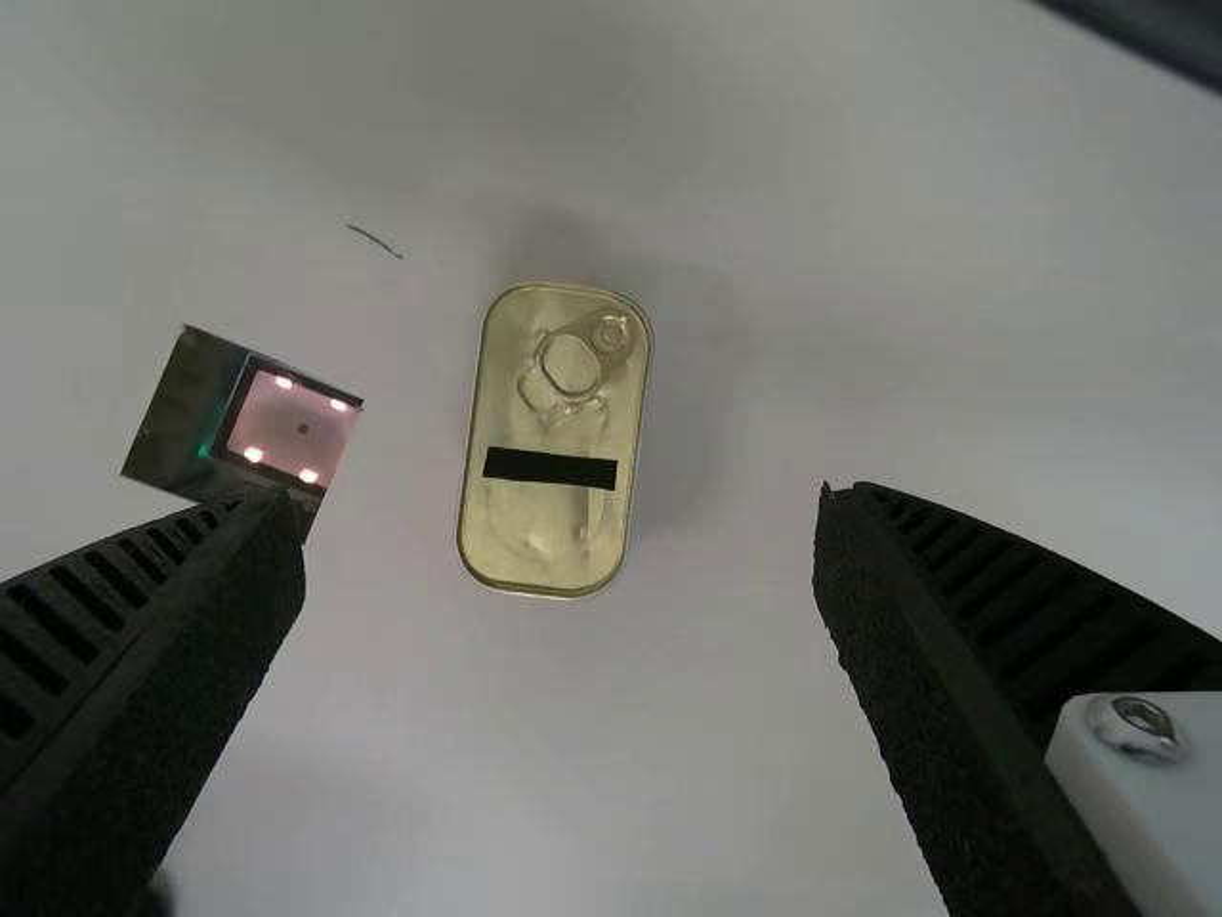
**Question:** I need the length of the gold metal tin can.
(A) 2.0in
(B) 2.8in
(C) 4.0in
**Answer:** C

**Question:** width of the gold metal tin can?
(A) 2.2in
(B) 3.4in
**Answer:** A

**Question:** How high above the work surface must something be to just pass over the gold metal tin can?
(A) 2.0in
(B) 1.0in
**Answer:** A

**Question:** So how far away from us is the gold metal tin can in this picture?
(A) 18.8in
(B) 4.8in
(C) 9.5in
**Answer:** C

